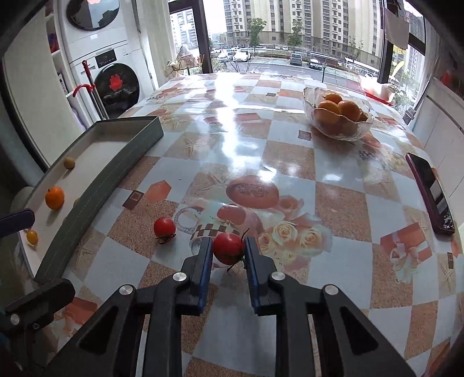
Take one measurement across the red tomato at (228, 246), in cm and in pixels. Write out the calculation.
True span ≈ 2.2 cm
Endpoints: (222, 263), (234, 233)
Span in the image = √((234 - 222)² + (263 - 233)²) = 32 px
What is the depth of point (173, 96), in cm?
39.7
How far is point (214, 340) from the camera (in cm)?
9.8
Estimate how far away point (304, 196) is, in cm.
16.8
